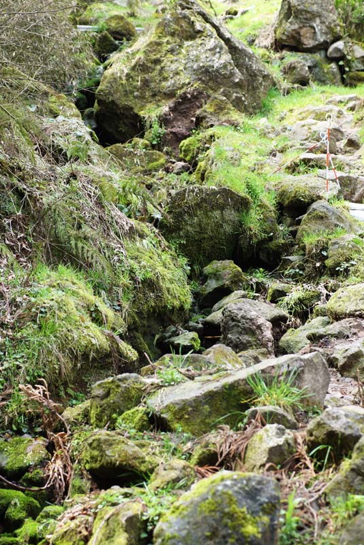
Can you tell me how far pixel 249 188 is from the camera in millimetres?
7998

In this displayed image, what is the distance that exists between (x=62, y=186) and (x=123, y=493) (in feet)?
12.3

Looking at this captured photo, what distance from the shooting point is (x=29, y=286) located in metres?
4.67

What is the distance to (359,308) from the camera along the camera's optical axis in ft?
19.4

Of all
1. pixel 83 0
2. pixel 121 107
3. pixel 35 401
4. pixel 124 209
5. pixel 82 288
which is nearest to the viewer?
pixel 35 401

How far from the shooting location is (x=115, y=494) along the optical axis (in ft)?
8.98

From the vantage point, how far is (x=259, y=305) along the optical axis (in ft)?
18.8

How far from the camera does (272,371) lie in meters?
3.31

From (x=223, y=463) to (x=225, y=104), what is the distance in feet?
28.3

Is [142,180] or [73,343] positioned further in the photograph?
[142,180]

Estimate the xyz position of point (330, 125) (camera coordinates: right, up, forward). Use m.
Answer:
(2.54, 2.53, 10.30)

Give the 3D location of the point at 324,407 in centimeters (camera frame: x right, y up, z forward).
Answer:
(81, -78, 343)

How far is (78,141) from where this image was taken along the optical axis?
633 cm

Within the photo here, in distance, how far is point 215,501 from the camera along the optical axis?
2.10 m

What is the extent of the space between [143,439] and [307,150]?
23.9 feet

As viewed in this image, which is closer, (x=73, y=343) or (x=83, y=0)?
(x=73, y=343)

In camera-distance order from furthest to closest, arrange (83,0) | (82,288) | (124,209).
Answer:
(83,0)
(124,209)
(82,288)

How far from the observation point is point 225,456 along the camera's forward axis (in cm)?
287

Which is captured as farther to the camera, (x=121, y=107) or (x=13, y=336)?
(x=121, y=107)

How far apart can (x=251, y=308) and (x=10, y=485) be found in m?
2.78

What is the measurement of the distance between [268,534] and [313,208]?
581cm

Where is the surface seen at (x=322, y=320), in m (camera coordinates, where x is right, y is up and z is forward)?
(1.40, -0.48, 6.00)

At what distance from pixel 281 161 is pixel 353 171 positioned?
110cm
